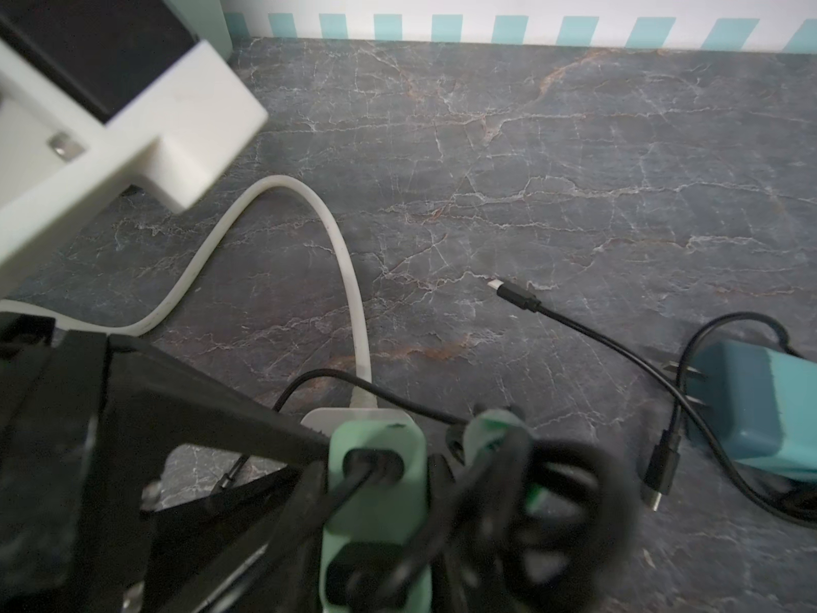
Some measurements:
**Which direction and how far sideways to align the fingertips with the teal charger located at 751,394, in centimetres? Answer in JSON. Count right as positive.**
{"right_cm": 14.8}

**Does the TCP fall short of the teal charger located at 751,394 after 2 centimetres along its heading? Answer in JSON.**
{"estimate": true}

